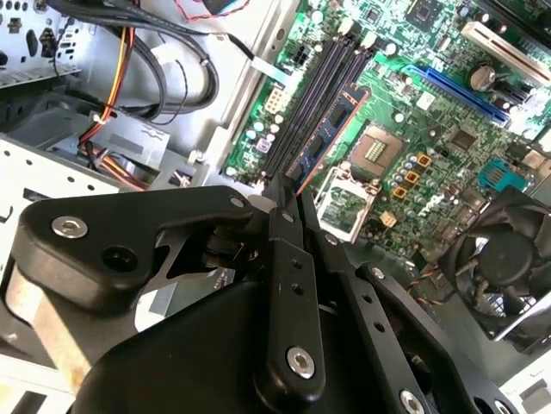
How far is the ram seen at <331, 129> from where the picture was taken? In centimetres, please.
15.9 centimetres
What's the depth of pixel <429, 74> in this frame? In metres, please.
0.281 metres
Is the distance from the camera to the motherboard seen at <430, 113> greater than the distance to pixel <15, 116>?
yes
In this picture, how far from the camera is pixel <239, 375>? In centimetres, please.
6.2 centimetres
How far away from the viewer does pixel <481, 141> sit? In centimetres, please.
31.5 centimetres
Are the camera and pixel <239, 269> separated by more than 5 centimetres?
yes
